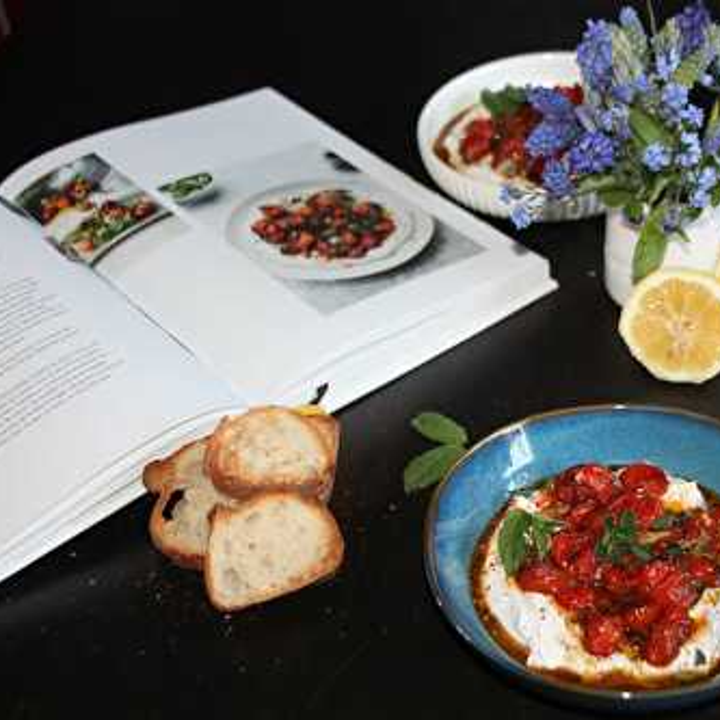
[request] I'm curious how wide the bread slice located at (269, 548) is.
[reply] 4.9 cm or so.
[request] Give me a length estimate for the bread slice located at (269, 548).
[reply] Roughly 7.0 cm.
